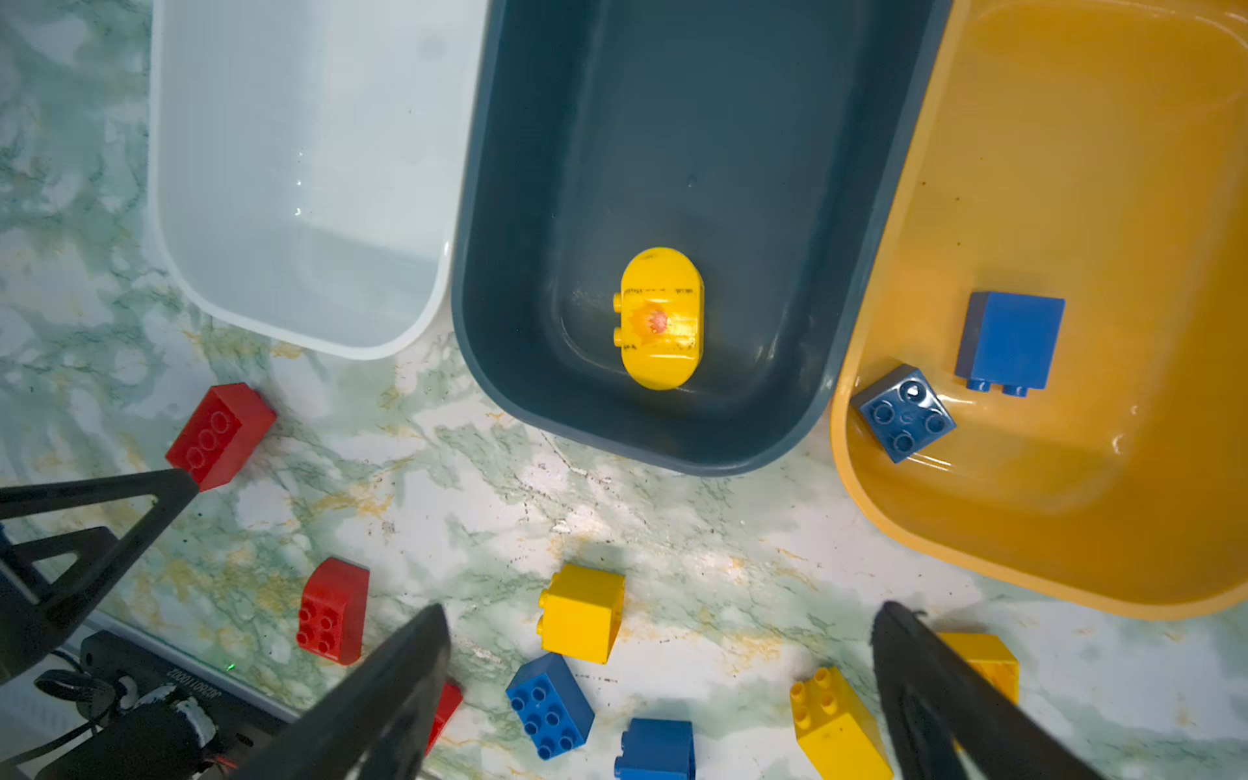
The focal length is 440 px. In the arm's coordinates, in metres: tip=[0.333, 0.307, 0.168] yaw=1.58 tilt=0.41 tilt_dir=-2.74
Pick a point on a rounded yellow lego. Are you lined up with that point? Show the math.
Rounded yellow lego: pixel (660, 285)
Spot straight below the gripper: (695, 451)
Offset right in the image ≈ -0.014 m
Offset up in the image ≈ 0.083 m
Image right, in the arm's axes = (cos(yaw), sin(yaw)) = (cos(1.58), sin(1.58)) = (-0.009, 1.000)
Image up, in the arm's axes = (-sin(yaw), cos(yaw)) = (-1.000, -0.009)
Move = offset right × image right + offset up × image up = -0.014 × (-0.009, 1.000) + 0.083 × (-1.000, -0.009) = (-0.083, -0.015) m
New position = tip + move = (0.333, 0.307) + (-0.083, -0.015) = (0.250, 0.292) m
Length of the move = √((-0.083)² + (-0.015)²) = 0.084 m
Lined up (within 0.02 m)? 0.084 ≥ 0.02, so no
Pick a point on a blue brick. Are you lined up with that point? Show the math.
Blue brick: pixel (543, 691)
Spot straight below the gripper: (695, 451)
Offset right in the image ≈ -0.087 m
Offset up in the image ≈ -0.135 m
Image right, in the arm's axes = (cos(yaw), sin(yaw)) = (cos(1.58), sin(1.58)) = (-0.009, 1.000)
Image up, in the arm's axes = (-sin(yaw), cos(yaw)) = (-1.000, -0.009)
Move = offset right × image right + offset up × image up = -0.087 × (-0.009, 1.000) + (-0.135) × (-1.000, -0.009) = (0.136, -0.086) m
New position = tip + move = (0.333, 0.307) + (0.136, -0.086) = (0.469, 0.221) m
Length of the move = √(0.136² + (-0.086)²) = 0.161 m
Lined up (within 0.02 m)? 0.161 ≥ 0.02, so no
